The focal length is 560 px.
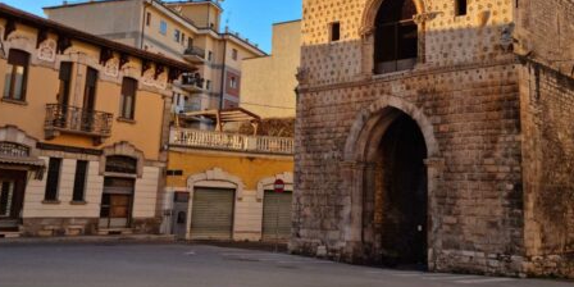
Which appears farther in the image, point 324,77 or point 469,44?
point 324,77

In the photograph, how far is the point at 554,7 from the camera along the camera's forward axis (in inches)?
707

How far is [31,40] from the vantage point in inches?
781

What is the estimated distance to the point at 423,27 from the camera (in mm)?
17869

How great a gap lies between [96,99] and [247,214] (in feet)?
30.5

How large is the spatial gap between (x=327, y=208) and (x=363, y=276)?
554cm

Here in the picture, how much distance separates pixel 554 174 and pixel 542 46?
3.97 m

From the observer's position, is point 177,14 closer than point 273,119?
No

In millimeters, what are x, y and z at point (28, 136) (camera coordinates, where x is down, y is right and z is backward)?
(-258, -8958, -19766)

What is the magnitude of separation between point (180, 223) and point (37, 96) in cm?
841

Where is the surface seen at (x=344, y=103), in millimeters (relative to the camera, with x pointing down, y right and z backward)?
(-1413, 1994, -19557)

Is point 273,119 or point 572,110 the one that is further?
point 273,119

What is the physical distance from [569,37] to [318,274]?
12090mm

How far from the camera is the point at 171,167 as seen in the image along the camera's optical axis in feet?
83.0

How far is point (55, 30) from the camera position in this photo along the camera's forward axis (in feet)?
66.6

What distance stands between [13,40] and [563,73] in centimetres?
1836

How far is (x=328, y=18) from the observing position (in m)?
20.5

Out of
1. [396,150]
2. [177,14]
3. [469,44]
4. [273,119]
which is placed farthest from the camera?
[177,14]

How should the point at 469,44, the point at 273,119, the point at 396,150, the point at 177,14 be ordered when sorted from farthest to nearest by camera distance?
the point at 177,14, the point at 273,119, the point at 396,150, the point at 469,44

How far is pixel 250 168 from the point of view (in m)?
27.4

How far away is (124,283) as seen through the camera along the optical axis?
1021 cm

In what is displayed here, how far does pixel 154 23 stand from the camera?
42.2m

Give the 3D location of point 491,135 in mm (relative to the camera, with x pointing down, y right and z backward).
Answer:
(-241, 5821, -15922)
